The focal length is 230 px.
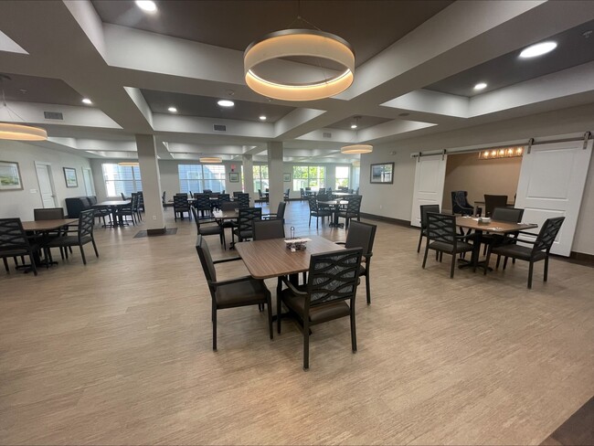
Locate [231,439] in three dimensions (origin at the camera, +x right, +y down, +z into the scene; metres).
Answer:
(-0.39, 1.27, 1.38)

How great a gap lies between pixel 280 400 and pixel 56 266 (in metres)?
4.97

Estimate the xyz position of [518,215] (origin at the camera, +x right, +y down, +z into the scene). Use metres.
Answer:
(3.75, -0.13, 3.95)

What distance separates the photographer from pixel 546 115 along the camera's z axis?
433 cm

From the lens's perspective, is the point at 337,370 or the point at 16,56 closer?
the point at 337,370

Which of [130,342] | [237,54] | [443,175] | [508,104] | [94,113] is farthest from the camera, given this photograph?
[443,175]

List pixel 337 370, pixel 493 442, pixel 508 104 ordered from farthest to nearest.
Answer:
pixel 508 104, pixel 337 370, pixel 493 442

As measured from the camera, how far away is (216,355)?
2.03 metres

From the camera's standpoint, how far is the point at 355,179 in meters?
17.0

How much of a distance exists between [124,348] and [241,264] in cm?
217

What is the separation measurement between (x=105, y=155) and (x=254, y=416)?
45.1 feet

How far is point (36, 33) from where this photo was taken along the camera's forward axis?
1886mm

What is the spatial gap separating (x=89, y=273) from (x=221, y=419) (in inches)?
149

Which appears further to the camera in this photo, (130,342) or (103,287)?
(103,287)

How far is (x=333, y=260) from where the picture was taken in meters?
1.75

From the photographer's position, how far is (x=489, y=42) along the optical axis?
2.06 meters

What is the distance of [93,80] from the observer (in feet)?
9.22

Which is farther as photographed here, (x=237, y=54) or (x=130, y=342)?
(x=237, y=54)

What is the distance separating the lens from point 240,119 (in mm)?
6133

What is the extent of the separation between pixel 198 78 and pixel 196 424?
3.29 m

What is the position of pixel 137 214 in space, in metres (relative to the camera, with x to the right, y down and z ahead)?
(-6.29, -0.34, 9.20)

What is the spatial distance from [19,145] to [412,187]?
11523 millimetres

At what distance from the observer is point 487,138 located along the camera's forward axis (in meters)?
5.21
